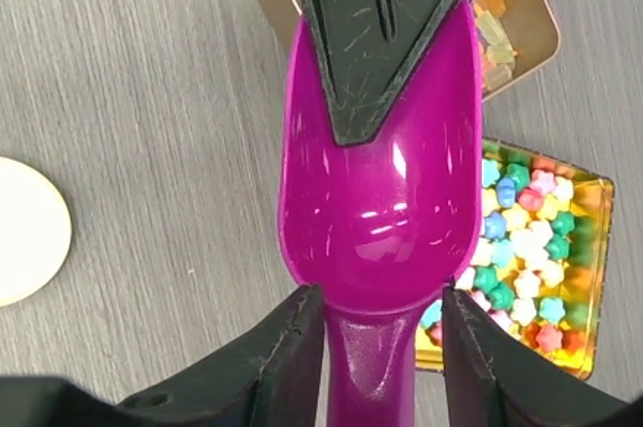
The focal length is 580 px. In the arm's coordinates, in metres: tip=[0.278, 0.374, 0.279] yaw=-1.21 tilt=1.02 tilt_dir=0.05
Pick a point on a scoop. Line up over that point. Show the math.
Scoop: pixel (380, 214)
Where the gripper would land: (372, 300)
Error right in the image ≈ 0.010 m
Error up in the image ≈ 0.025 m
Image right, in the arm's axes = (cos(yaw), sin(yaw)) = (cos(-1.21), sin(-1.21)) = (0.353, -0.936)
Image up, in the arm's axes = (-sin(yaw), cos(yaw)) = (0.936, 0.353)
Move = error right · image right + error up · image up = 0.010 · (0.353, -0.936) + 0.025 · (0.936, 0.353) = (0.027, -0.001) m
New position = tip + move = (0.278, 0.374) + (0.027, -0.001) = (0.305, 0.373) m
Distance to move = √(0.027² + (-0.001)²) = 0.027 m
Lined up already (within 0.02 m)? 0.027 ≥ 0.02, so no
